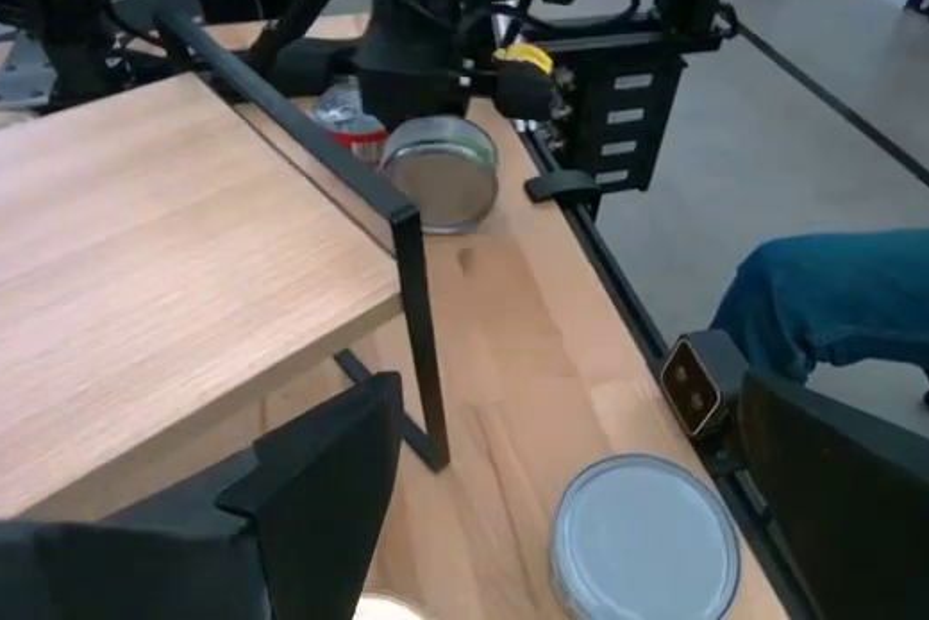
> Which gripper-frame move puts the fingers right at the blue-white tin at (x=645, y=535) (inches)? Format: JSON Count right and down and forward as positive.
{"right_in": 2.1, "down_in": 5.4, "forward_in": 4.7}
